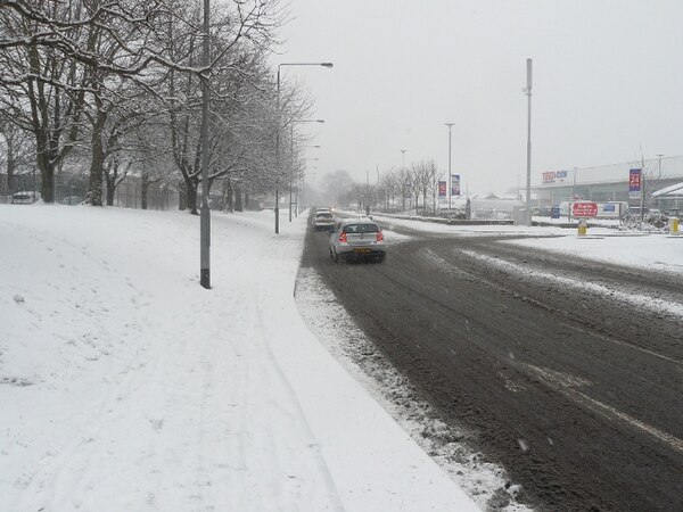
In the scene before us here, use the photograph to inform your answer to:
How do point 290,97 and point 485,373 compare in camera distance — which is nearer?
point 485,373

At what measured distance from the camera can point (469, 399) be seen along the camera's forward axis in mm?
5418

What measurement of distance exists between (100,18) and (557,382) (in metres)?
10.2

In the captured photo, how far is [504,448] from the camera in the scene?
4.32 metres

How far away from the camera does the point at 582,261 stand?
18.1 metres

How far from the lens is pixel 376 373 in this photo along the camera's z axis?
6.30 meters

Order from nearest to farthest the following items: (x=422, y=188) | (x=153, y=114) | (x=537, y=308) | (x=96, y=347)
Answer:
(x=96, y=347), (x=537, y=308), (x=153, y=114), (x=422, y=188)

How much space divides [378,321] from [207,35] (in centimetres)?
616

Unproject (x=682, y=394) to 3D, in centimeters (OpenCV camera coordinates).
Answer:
(345, 140, 539)

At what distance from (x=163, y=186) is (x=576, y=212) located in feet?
119

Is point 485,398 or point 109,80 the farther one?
point 109,80

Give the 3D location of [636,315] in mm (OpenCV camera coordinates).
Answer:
(5158, 1044, 9297)

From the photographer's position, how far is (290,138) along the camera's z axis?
38.9m

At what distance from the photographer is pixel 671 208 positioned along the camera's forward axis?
62938 millimetres

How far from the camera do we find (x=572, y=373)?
20.2ft

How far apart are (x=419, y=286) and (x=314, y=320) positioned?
4.47 m

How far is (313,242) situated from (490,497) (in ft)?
81.9

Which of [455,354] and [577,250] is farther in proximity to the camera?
[577,250]

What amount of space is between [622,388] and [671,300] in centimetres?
613

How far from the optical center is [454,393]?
5.62 m

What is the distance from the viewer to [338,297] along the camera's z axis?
38.1ft

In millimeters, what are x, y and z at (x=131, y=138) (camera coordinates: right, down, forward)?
(-9615, -5394, 24375)

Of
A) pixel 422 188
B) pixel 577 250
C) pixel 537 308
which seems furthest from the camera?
pixel 422 188
